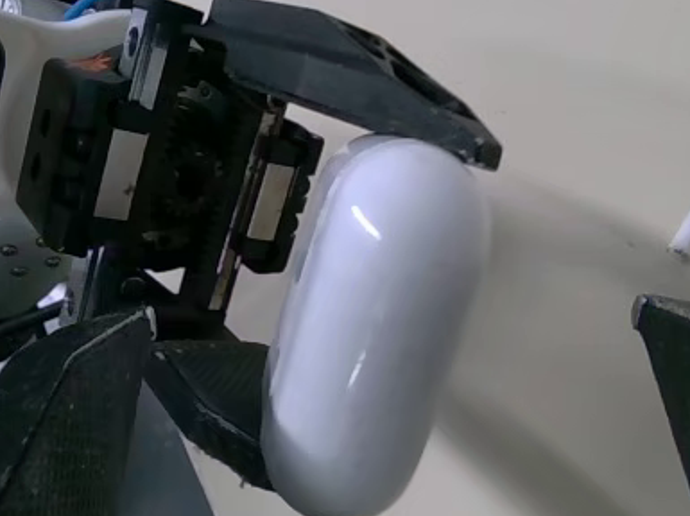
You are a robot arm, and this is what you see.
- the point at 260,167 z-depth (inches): 6.5
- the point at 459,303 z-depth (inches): 3.5
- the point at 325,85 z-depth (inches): 4.5
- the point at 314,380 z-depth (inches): 3.5
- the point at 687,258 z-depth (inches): 7.7
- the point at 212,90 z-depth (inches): 6.3
